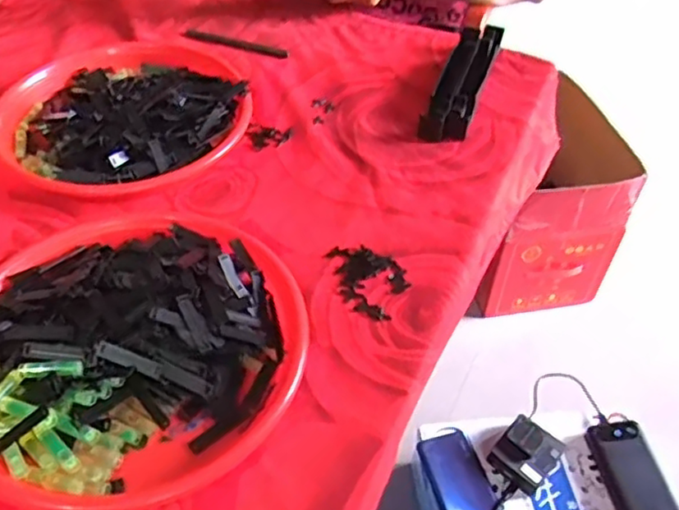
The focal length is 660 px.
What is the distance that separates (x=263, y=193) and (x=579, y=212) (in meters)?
0.59

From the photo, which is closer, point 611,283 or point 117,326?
point 117,326

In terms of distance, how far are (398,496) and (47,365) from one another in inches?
26.61

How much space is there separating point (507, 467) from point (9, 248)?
0.65 metres

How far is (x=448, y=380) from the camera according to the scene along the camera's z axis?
3.793 feet

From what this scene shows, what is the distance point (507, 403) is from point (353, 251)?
2.286 feet

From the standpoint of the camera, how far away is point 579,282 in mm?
1188

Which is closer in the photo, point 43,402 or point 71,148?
point 43,402

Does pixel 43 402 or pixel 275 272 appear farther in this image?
pixel 275 272

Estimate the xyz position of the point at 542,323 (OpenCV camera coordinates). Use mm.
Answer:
(375, 126, 1212)

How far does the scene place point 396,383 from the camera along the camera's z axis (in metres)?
0.48

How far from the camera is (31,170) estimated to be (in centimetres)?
62.0

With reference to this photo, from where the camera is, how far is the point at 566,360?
1247 millimetres

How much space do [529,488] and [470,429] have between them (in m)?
0.11

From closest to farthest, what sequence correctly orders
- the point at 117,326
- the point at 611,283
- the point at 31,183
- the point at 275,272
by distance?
the point at 117,326
the point at 275,272
the point at 31,183
the point at 611,283

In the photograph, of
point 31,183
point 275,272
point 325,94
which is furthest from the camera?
point 325,94

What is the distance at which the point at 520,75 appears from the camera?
74.9 centimetres

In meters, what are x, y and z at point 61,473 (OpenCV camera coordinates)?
(-0.176, 0.138, 0.413)

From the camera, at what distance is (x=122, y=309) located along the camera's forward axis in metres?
0.47

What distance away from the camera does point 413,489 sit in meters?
0.98

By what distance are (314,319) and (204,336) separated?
94 millimetres

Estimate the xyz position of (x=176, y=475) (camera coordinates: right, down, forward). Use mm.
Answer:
(-107, 145, 432)

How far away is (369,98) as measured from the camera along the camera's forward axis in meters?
0.71
